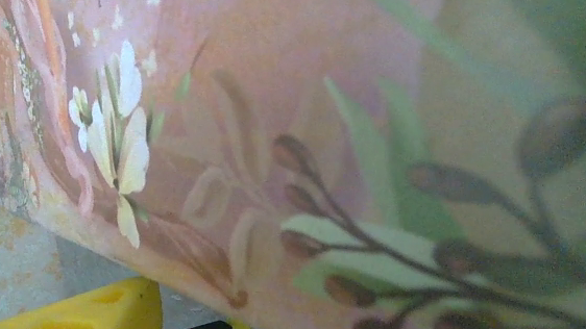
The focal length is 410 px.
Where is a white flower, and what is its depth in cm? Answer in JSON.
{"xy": [79, 112], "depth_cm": 8.7}
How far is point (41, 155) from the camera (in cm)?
11.4
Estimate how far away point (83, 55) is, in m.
0.081
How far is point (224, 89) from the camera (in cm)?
5.6
